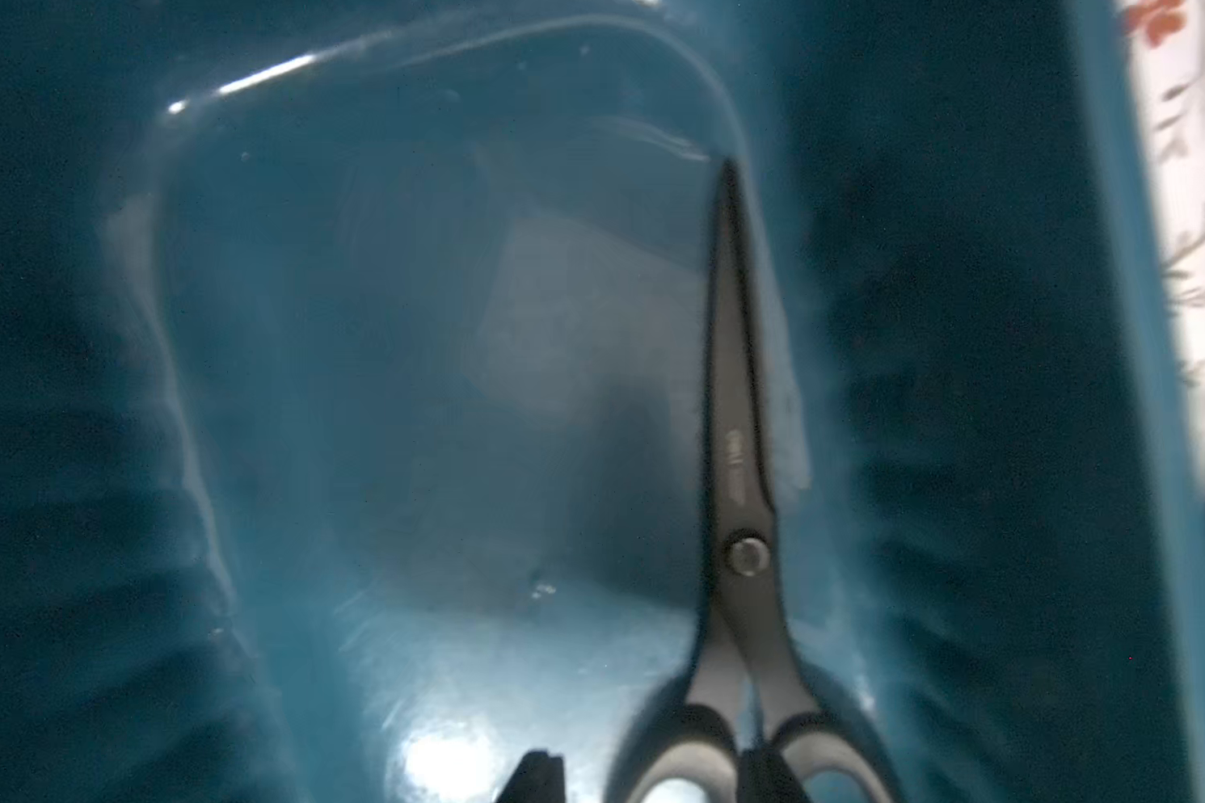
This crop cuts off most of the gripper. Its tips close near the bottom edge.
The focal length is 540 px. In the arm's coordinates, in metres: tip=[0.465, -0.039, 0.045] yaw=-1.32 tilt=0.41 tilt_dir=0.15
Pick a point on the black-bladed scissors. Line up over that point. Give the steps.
Black-bladed scissors: pixel (743, 646)
Going straight down, the gripper lands at: (638, 699)
Gap right in the image ~ 0.023 m
Gap up in the image ~ 0.014 m
Image right, in the arm's axes = (cos(yaw), sin(yaw)) = (cos(-1.32), sin(-1.32)) = (0.248, -0.969)
Image up, in the arm's axes = (-sin(yaw), cos(yaw)) = (0.969, 0.248)
Move = gap right * image right + gap up * image up = 0.023 * (0.248, -0.969) + 0.014 * (0.969, 0.248) = (0.019, -0.019) m
New position = tip + move = (0.465, -0.039) + (0.019, -0.019) = (0.484, -0.058) m
Distance to move = sqrt(0.019**2 + (-0.019)**2) = 0.027 m
Lined up before the move (within 0.02 m)? 0.027 >= 0.02, so no
